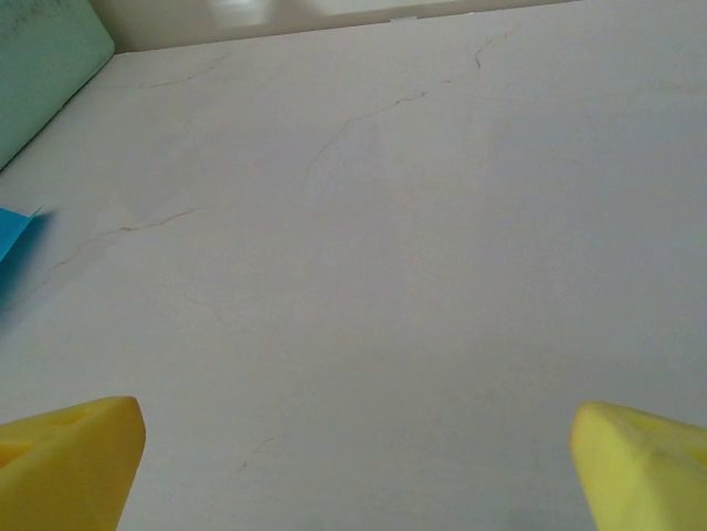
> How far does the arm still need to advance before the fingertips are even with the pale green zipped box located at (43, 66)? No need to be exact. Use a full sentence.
Ignoring sideways offset, the pale green zipped box located at (43, 66) is ahead of the fingertips along the gripper's pointing direction by 0.31 m.
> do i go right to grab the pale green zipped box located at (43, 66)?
No
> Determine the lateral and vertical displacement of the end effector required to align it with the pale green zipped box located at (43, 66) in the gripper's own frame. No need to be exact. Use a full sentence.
The alignment correction needed for the pale green zipped box located at (43, 66) in the gripper's frame is 0.25 m left and 0.06 m up.
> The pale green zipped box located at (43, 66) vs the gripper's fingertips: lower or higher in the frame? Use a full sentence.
In the frame, the pale green zipped box located at (43, 66) appears higher than the gripper's fingertips.
